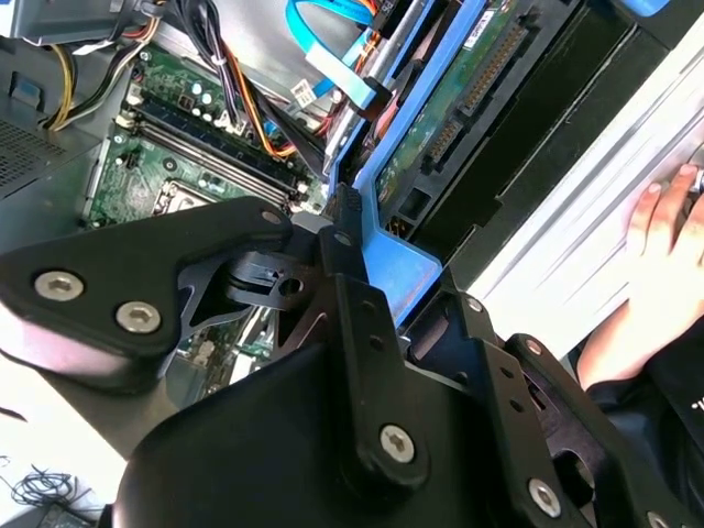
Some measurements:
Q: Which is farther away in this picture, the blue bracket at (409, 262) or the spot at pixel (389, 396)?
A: the blue bracket at (409, 262)
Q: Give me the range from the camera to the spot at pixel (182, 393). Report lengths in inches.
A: 15.7 inches
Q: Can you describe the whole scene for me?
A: A black gripper with silver screws fills the lower part of the view, above an opened computer with a green circuit board, bundles of coloured wires and blue parts. On the right, a person's hand rests by a pale, ridged surface. Some dark, tangled cable lies on a bright surface at the bottom left.
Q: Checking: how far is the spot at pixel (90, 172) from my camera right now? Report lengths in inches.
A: 14.8 inches
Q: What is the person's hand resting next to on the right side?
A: A pale, ridged surface
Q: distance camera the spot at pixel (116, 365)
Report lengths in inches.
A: 2.4 inches
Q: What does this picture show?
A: A black robotic gripper is positioned over an open computer case with a green circuit board, cables and blue parts inside.
